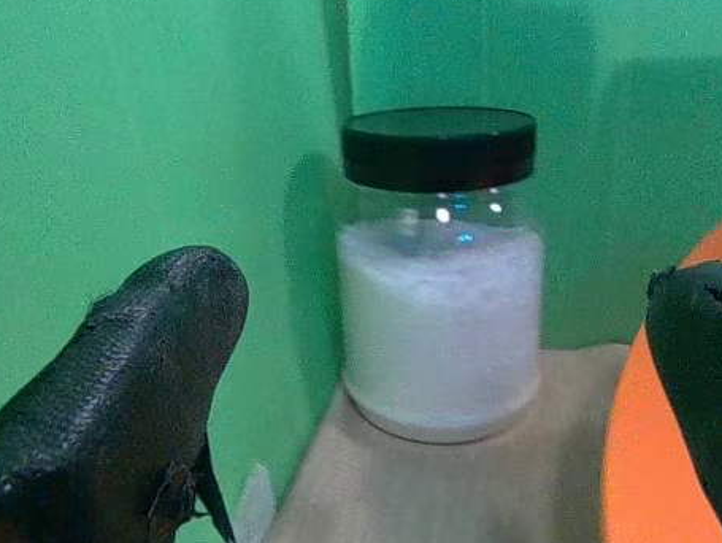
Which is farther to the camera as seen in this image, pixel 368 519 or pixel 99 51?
pixel 368 519

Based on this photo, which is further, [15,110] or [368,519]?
[368,519]

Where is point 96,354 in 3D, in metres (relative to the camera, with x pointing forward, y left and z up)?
(0.070, 0.028, -0.009)

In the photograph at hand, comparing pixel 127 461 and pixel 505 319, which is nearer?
pixel 127 461

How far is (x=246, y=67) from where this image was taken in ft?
0.90

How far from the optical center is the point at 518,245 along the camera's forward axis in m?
0.34

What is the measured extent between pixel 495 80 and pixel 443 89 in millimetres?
32

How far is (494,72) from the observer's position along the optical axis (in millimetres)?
376

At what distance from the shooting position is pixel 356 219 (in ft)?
1.14

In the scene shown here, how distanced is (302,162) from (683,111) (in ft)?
0.73

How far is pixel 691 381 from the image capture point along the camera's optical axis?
87 mm

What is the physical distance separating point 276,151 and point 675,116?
0.769 ft

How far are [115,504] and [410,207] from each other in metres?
0.26

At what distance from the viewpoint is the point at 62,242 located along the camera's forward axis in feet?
0.58

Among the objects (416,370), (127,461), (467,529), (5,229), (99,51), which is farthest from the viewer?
(416,370)

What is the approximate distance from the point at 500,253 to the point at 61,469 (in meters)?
0.29

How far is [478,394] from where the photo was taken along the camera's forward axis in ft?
1.14

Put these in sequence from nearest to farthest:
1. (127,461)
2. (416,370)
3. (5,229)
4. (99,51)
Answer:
(127,461) → (5,229) → (99,51) → (416,370)

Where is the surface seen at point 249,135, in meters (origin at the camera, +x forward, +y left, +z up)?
(0.278, 0.048, 0.059)

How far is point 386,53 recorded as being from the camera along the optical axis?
0.38m

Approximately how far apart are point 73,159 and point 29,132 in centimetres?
1.6

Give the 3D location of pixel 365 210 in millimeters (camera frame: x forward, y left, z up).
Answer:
(337, -3, 32)

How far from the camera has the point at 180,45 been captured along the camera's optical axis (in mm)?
225
